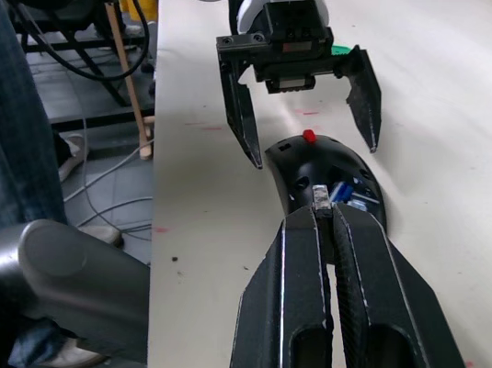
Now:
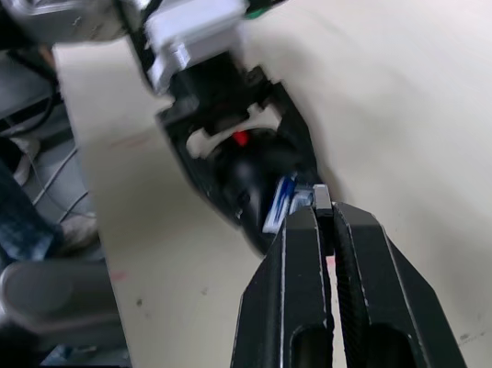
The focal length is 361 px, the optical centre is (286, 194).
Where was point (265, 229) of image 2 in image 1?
hidden
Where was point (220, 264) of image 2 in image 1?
[268, 247]
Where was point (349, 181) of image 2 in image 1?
[416, 209]
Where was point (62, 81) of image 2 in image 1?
[157, 69]
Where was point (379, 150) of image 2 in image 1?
[450, 190]
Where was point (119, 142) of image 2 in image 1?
[194, 124]
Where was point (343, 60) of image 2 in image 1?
[422, 113]
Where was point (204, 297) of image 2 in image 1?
[244, 273]
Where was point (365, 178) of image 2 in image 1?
[433, 210]
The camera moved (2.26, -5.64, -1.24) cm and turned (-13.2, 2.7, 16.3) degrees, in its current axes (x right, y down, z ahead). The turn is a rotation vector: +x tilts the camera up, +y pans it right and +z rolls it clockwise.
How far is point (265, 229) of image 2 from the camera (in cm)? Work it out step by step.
Match in image 1: hidden, so can't triangulate
Estimated depth ≈ 20.7 cm
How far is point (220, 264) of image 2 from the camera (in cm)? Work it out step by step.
Match in image 1: (268, 247)
Lens distortion: small
Corrected for the turn = (268, 247) rotated by (13.2, -2.7, -16.3) degrees = (255, 170)
Parallax in y = 170 - 264 = -94 px
Pixels from centre = 170 - 194 = -24 px
Depth = (focal length · move down - pixels from centre · move ahead) / parallax = (361 · (-5.64) - (-24) · (-1.24)) / (-94) = (-2036.04 - 29.76) / (-94) = -2065.8 / (-94) = 22.0 cm
